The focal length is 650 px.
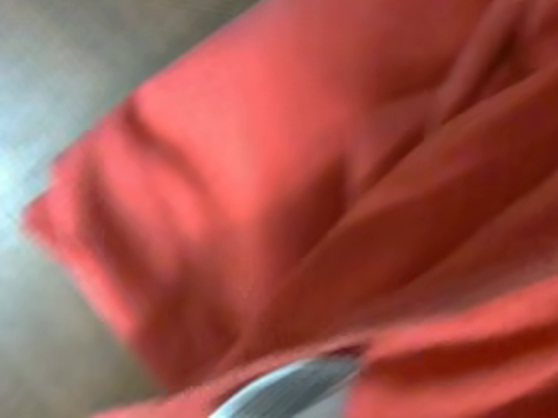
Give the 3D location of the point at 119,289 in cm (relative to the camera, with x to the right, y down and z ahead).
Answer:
(-5.2, 2.7, 22.0)

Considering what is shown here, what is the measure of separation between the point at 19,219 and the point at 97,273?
40 mm

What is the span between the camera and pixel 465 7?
0.568 ft

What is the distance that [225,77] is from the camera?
0.643ft

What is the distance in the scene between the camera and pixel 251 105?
0.632 ft

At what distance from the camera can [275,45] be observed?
0.189 meters

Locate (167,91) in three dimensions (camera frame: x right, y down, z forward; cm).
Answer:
(-3.3, -3.6, 20.4)

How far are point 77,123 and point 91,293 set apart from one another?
5.8cm

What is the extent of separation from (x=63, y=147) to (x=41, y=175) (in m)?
0.013

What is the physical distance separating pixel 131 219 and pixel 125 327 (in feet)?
0.121

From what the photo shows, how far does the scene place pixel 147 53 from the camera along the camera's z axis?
0.221 m

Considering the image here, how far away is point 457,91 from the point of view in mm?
172

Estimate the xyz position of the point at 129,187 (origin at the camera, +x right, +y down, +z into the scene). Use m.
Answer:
(-0.047, -0.007, 0.214)

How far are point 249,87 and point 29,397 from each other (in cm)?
13.9

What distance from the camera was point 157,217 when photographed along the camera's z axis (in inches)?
8.39

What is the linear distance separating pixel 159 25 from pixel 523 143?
0.124m

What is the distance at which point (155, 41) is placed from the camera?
220 mm

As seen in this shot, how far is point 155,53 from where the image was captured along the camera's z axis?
22.0 centimetres
